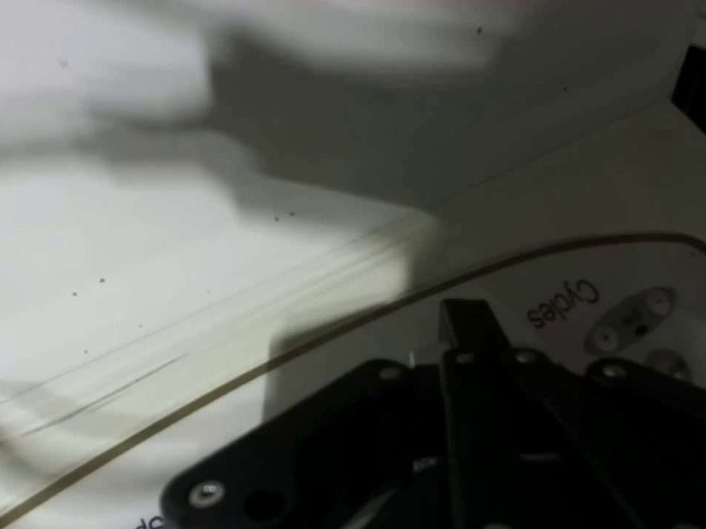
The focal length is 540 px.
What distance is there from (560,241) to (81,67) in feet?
0.544

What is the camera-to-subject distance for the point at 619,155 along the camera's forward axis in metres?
0.230

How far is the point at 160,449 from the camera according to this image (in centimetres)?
15.7

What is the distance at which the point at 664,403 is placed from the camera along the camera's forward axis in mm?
106

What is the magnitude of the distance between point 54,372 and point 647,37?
0.249 m

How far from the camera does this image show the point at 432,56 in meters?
0.167

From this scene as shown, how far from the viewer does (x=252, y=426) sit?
0.532 ft

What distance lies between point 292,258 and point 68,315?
0.068m

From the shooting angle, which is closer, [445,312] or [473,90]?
[445,312]

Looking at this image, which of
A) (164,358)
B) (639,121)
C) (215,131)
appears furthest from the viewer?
(639,121)

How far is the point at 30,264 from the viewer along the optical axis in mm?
138

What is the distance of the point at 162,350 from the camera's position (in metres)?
0.170

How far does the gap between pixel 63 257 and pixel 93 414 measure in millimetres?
48

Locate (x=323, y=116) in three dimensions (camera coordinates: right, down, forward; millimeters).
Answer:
(-8, -43, 158)

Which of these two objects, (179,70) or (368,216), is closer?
(179,70)

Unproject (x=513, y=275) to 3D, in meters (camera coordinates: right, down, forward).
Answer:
(0.058, 0.004, 0.194)

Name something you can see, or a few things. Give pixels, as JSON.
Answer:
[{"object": "round button", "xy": [667, 362]}]

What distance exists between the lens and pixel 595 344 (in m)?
0.184
